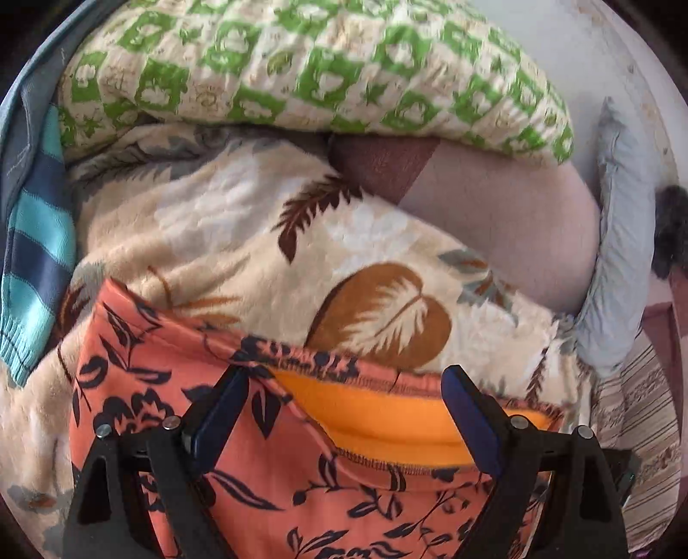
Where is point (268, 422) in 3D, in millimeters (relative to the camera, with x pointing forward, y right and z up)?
(143, -46, -78)

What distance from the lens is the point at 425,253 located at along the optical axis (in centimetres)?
28.5

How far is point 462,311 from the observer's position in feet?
0.944

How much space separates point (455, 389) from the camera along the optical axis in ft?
0.315

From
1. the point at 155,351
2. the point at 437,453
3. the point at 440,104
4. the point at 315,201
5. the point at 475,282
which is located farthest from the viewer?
the point at 475,282

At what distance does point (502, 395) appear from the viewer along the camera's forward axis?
26.9 centimetres

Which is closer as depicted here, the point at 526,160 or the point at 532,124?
the point at 532,124

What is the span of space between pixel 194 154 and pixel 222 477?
25.1cm

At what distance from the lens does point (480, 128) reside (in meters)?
0.174

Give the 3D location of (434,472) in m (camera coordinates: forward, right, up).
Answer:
(0.179, 0.078, -0.151)

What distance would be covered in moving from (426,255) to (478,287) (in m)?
0.087

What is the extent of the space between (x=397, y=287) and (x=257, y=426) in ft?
0.597

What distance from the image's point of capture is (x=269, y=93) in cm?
13.8

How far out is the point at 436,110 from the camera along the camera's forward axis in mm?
162

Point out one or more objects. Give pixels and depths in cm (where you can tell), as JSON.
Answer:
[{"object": "brown quilted cushion", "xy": [516, 224], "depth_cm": 30.4}, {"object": "cream leaf-print blanket", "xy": [215, 241], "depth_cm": 18.6}, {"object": "green-and-cream patterned pillow", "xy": [323, 73], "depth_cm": 13.0}, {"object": "grey pillow", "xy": [619, 258]}]

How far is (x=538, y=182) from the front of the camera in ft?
0.858

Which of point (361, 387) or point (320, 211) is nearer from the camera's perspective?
point (361, 387)

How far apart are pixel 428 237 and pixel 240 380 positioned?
0.823 ft
